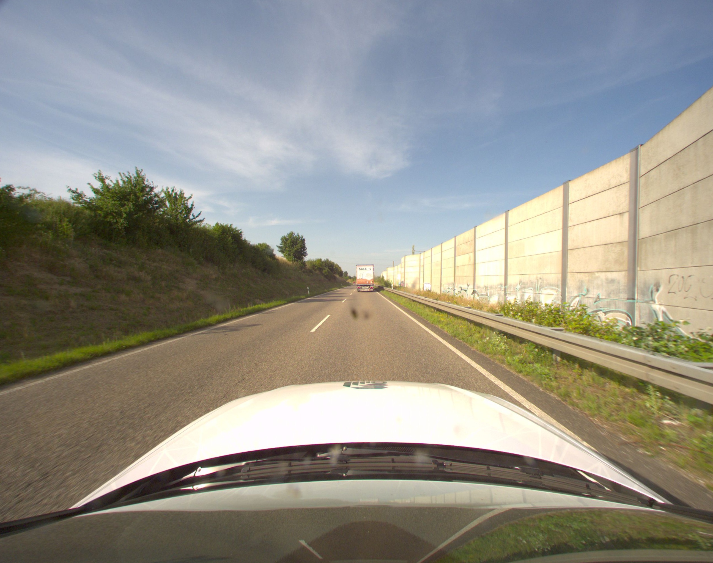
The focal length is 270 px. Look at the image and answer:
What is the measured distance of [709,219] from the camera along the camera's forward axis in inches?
236

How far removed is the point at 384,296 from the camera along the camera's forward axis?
2906 cm

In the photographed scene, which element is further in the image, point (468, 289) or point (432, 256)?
point (432, 256)

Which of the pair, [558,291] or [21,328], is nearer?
[21,328]

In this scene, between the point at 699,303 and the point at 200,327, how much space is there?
13.8 m

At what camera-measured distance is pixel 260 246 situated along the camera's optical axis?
37.5 m

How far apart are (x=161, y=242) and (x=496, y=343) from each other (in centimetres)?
2151

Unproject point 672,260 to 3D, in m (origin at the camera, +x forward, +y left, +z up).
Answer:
(7.11, -8.30, 0.51)

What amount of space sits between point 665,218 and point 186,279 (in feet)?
72.0

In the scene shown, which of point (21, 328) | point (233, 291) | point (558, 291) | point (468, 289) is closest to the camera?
point (21, 328)

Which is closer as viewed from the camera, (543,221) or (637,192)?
(637,192)

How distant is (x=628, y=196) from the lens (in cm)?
907

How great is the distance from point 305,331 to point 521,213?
14159mm

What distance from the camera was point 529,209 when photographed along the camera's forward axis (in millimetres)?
14696

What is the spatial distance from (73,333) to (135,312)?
2.81 m

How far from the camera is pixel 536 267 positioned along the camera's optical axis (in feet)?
45.8

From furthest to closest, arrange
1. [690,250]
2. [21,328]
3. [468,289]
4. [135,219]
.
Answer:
[468,289] → [135,219] → [21,328] → [690,250]

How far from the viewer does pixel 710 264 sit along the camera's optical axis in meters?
5.96

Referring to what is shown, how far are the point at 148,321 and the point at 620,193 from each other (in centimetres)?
1806

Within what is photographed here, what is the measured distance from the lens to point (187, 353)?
5.92 meters

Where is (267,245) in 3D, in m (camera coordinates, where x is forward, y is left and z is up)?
(38.23, 13.51, 4.85)

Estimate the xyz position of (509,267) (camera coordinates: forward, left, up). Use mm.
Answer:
(16589, -9213, 743)

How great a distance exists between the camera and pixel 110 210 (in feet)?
48.2
